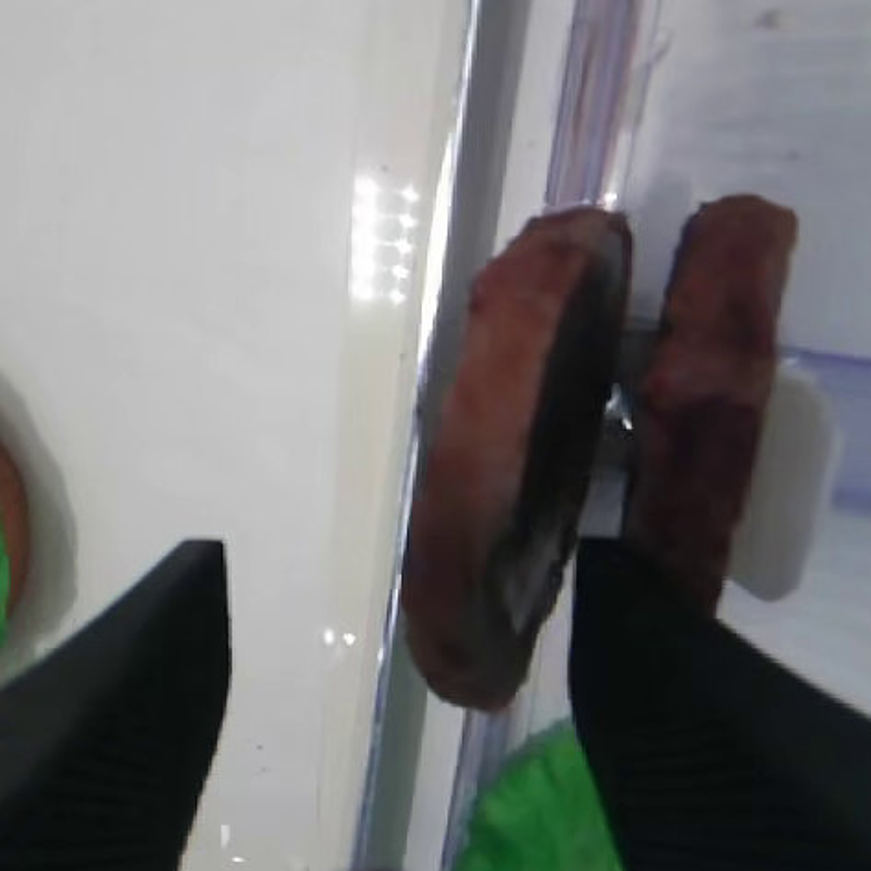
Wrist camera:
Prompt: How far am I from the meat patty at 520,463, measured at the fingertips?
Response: 25 millimeters

